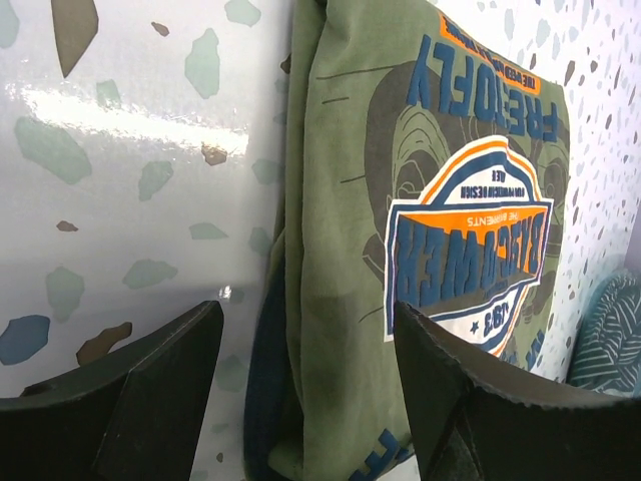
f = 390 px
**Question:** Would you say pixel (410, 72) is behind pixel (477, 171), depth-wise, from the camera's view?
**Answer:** no

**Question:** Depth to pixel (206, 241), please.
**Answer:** 144mm

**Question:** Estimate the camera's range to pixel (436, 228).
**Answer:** 185mm

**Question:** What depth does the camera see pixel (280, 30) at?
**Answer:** 146mm

